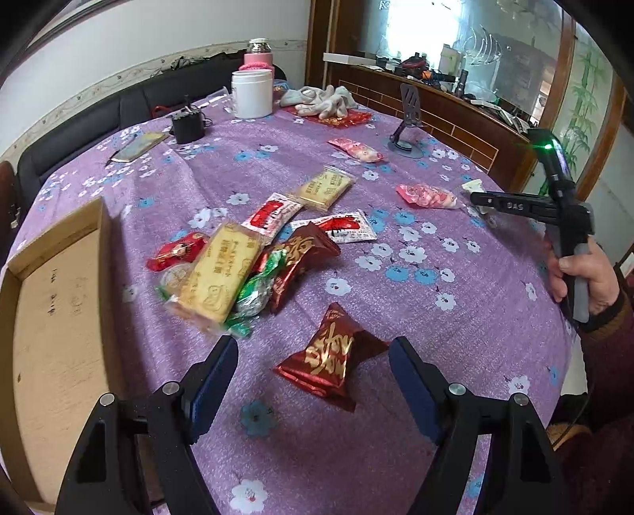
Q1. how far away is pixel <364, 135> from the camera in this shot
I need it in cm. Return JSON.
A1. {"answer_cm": 39.3}

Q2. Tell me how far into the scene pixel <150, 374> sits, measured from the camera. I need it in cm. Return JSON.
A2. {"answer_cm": 13.1}

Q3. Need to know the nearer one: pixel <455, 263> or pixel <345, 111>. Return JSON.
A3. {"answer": "pixel <455, 263>"}

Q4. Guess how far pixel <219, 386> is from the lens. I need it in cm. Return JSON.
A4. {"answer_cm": 8.2}

